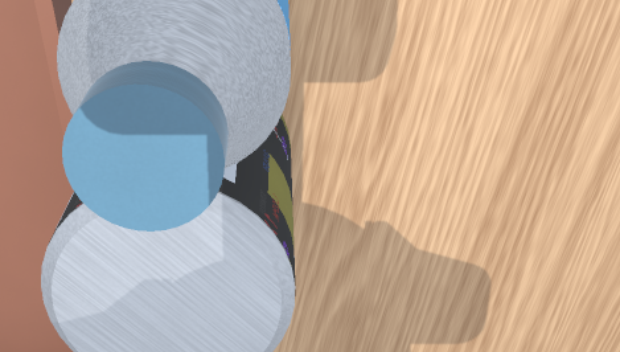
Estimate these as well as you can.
<question>What distance is the can at pixel (181, 282) from the camera at?
(a) 0.921 metres (b) 0.110 metres (c) 0.223 metres (d) 0.454 metres</question>
<answer>(c) 0.223 metres</answer>
<question>Give me the range from the camera to the spot at pixel (508, 5).
(a) 0.799 metres (b) 0.493 metres (c) 0.304 metres (d) 1.295 metres</question>
<answer>(c) 0.304 metres</answer>
<question>closest to cam between the bottle at pixel (176, 45) and the spot at pixel (583, 176)?
(a) the spot at pixel (583, 176) (b) the bottle at pixel (176, 45)</question>
<answer>(b) the bottle at pixel (176, 45)</answer>
<question>Camera distance of the spot at pixel (410, 252)?
(a) 0.244 metres (b) 0.351 metres</question>
<answer>(b) 0.351 metres</answer>
<question>Along the viewing direction, how far away is the spot at pixel (356, 36)?
(a) 0.627 metres (b) 0.074 metres (c) 0.150 metres (d) 0.307 metres</question>
<answer>(d) 0.307 metres</answer>
<question>How far is the spot at pixel (343, 323) from where the picture was taken?
(a) 0.367 metres (b) 1.559 metres (c) 0.756 metres (d) 0.178 metres</question>
<answer>(a) 0.367 metres</answer>
<question>Which of the spot at pixel (94, 326) or the spot at pixel (245, 80) is the shorter distance from the camera?
(a) the spot at pixel (245, 80) (b) the spot at pixel (94, 326)</question>
<answer>(a) the spot at pixel (245, 80)</answer>
